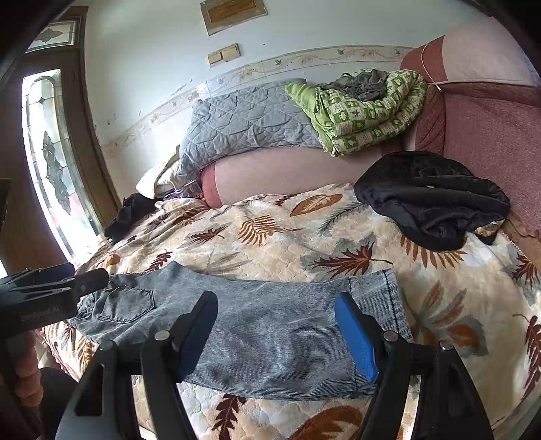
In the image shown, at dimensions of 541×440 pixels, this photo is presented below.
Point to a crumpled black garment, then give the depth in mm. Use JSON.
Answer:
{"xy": [436, 200], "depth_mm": 331}

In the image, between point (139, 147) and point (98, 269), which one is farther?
point (139, 147)

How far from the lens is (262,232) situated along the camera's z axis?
47.0cm

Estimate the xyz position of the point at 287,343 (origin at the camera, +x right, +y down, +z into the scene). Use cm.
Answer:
(1.5, 11.8, 21.5)

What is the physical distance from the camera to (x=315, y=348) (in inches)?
8.10

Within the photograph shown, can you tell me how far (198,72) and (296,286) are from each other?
1141 mm

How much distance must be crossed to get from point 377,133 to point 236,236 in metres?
0.530

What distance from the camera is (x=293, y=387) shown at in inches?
6.44

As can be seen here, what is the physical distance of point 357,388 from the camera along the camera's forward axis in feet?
0.457

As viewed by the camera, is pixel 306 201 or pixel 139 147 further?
pixel 139 147

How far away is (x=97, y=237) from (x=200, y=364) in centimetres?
136.1

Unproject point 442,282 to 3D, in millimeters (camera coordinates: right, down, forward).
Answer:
(242, 63, 223)

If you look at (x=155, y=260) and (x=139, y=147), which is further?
(x=139, y=147)

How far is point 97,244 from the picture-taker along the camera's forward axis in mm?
1006

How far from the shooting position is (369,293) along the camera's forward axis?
237 mm

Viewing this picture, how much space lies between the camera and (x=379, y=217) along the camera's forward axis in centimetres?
39.2

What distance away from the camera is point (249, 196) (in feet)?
2.505

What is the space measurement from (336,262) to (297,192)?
43.4 centimetres
